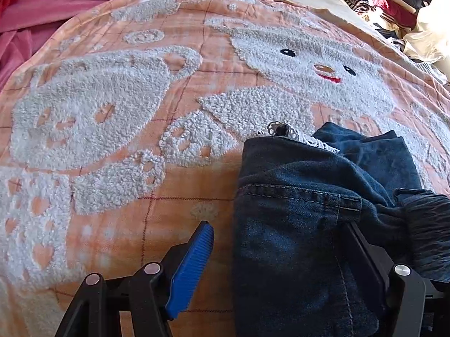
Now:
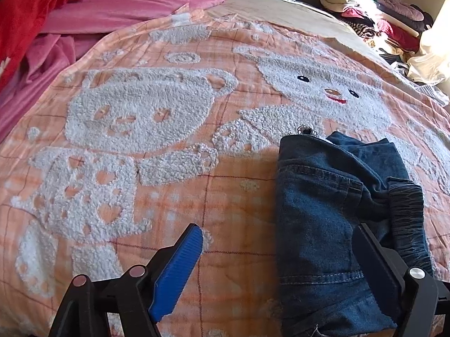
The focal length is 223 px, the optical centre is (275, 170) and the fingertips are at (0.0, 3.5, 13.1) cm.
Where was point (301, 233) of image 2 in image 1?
[269, 287]
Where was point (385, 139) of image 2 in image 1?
[392, 132]
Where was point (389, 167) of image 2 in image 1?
[398, 172]
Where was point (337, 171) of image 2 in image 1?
[322, 185]
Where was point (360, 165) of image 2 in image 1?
[357, 175]
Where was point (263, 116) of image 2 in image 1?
[231, 104]
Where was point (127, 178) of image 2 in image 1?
[61, 204]
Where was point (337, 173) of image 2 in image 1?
[321, 189]
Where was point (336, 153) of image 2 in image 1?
[322, 159]
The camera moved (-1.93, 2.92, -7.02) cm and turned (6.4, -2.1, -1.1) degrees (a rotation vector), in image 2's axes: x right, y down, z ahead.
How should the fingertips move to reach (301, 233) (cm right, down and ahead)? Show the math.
Match in image 1: (269, 287)
Lens distortion: too large to triangulate
Depth ≈ 15.7 cm
Right of the camera ≈ 1.9 cm
Down from the camera ≈ 4.6 cm
Offset = (right, down, depth) - fingertips = (1.9, 4.6, 15.7) - (0.0, 3.5, 13.1) = (1.9, 1.1, 2.6) cm
Between the fingers? no
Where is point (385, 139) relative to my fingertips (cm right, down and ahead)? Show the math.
Match in image 1: (392, 132)
Lens distortion: significant, but it mostly cancels in the depth
With the camera's turn undone = (392, 132) rotated by (-6.4, 2.1, 1.1) degrees = (402, 159)
Disparity in y = 159 - 139 = 20 px
Pixels from centre = 159 - 170 = -11 px
Depth = (focal length × move down - pixels from centre × move ahead) / disparity = (223 × 2.92 - (-11) × (-7.02)) / 20 = (651.16 - 77.22) / 20 = 573.94 / 20 = 28.7 cm
Right of the camera ≈ 15.7 cm
Down from the camera ≈ -4.4 cm
Offset = (right, down, depth) - fingertips = (15.7, -4.4, 28.7) - (0.0, 3.5, 13.1) = (15.7, -7.9, 15.6) cm
Between the fingers? no
